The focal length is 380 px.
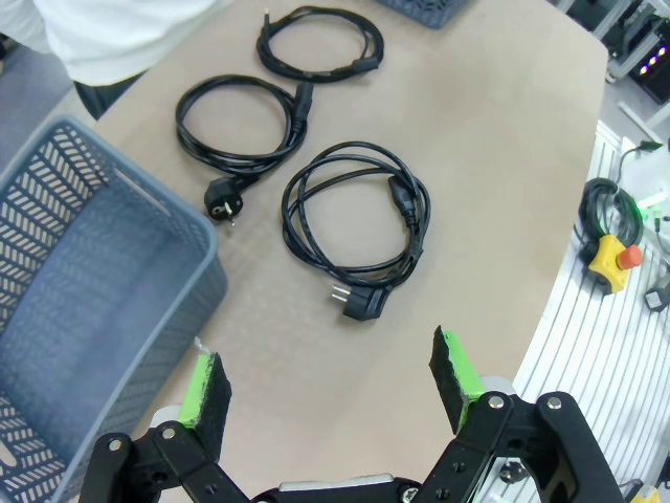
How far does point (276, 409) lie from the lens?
0.345 meters

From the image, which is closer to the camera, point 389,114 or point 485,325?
point 485,325

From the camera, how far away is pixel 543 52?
1.766 feet

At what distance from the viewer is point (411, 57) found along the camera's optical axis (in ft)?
1.592

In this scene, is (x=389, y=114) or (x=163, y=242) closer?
(x=163, y=242)

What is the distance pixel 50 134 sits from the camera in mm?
267

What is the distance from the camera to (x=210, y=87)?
429mm

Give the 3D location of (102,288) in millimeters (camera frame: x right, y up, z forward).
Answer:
(-249, -33, 349)

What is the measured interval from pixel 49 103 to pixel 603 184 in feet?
6.069

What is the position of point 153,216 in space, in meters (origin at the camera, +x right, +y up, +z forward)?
(-0.191, 0.043, 0.363)

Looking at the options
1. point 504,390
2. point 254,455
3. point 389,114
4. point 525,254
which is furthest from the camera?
point 389,114

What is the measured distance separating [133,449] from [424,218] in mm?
359

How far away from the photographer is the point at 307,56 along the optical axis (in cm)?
46.3

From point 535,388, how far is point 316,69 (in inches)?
22.46

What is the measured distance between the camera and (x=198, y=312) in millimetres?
304

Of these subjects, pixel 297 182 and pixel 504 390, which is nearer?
pixel 504 390

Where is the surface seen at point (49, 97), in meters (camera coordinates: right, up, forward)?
(-1.164, 0.646, 1.124)

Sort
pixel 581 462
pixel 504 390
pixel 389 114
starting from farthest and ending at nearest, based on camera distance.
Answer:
pixel 389 114
pixel 504 390
pixel 581 462

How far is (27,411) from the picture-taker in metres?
0.298

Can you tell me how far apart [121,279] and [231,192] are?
150 millimetres

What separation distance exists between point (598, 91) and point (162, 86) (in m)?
0.723

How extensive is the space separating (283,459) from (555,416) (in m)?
0.309

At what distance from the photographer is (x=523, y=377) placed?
52.3 cm
